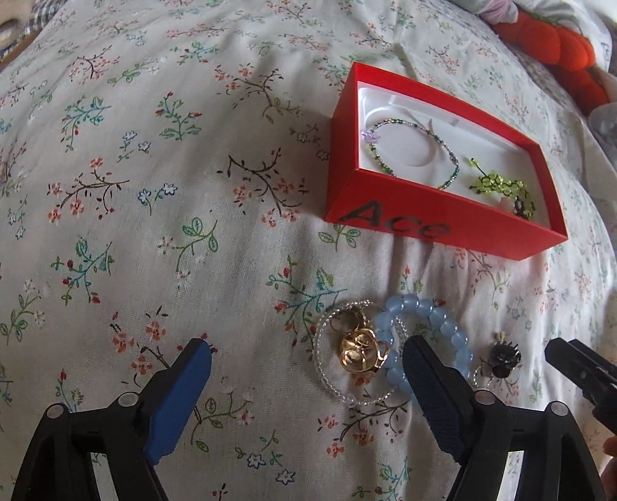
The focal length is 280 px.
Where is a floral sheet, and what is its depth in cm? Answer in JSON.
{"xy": [162, 216], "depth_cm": 14.1}
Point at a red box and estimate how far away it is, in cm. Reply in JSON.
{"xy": [436, 224], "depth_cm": 15.8}
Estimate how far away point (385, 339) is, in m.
0.157
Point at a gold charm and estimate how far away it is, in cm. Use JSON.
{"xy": [361, 353], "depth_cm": 15.1}
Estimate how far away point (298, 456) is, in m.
0.122
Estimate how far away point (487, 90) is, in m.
0.313
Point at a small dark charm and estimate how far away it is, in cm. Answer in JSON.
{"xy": [501, 358], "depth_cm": 15.7}
